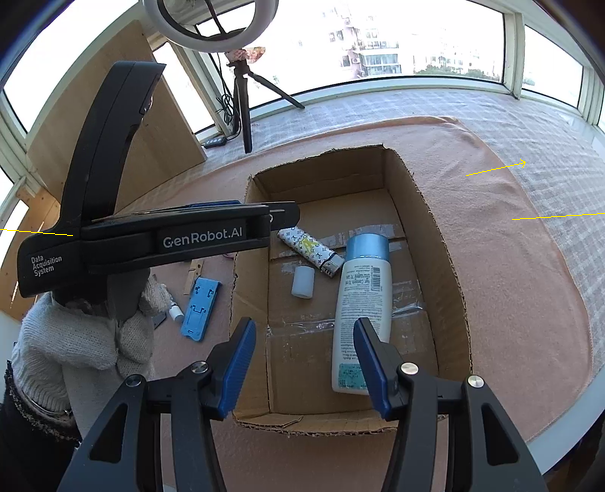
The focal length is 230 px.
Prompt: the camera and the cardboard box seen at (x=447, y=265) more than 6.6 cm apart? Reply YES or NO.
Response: YES.

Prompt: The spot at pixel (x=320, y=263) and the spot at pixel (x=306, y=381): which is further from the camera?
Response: spot at pixel (x=320, y=263)

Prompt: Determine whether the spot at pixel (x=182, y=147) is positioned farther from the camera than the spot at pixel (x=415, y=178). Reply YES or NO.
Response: YES.

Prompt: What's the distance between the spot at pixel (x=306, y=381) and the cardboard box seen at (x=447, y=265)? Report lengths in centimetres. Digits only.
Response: 15

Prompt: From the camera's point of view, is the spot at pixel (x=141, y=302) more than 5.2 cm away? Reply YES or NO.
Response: YES.

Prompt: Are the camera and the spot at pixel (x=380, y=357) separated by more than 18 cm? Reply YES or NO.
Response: NO.

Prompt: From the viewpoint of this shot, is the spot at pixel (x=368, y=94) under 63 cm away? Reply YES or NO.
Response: YES.

